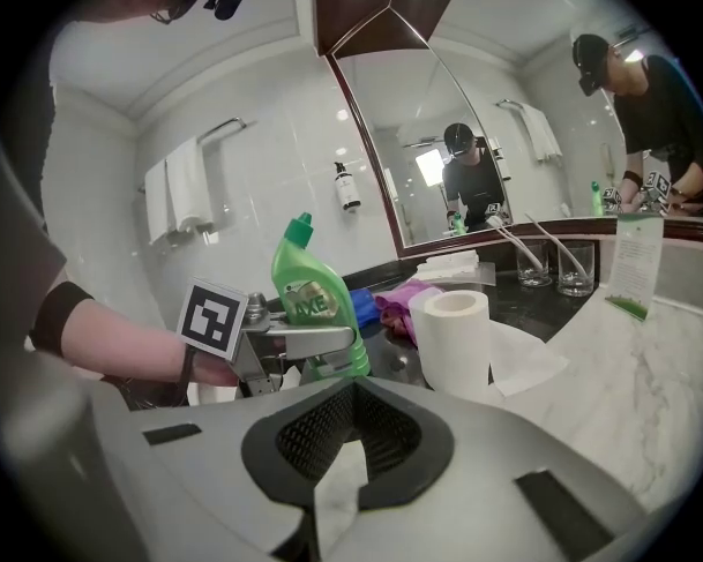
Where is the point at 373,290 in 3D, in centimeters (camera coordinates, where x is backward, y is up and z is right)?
(-65.6, -3.5, 8.3)

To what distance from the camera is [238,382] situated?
0.17 meters

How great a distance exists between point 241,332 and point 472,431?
0.19 meters

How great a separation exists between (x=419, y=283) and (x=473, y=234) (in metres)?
0.27

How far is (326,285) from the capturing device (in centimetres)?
20.2

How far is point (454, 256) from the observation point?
18.79 inches

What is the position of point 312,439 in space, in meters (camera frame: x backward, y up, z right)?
(-0.065, -0.075, -0.019)

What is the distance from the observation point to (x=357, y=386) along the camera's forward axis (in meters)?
0.10

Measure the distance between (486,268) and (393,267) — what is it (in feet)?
1.08

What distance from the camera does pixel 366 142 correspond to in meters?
0.57

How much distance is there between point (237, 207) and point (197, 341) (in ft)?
2.10

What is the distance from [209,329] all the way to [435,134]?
2.821 feet

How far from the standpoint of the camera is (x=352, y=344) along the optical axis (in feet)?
0.67

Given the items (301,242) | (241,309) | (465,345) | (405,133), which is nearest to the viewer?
(465,345)

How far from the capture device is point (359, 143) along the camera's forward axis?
58.3 centimetres

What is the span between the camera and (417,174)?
571 mm

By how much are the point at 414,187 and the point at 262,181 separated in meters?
0.58

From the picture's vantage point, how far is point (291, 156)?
22.65 inches

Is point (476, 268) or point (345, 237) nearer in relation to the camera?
point (476, 268)

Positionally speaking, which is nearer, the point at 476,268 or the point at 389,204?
the point at 476,268

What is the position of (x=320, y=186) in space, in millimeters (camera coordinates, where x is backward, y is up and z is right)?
(-602, 354, -117)

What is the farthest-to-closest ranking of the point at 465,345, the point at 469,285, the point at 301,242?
the point at 469,285 > the point at 301,242 > the point at 465,345

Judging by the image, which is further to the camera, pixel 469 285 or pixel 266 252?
pixel 266 252
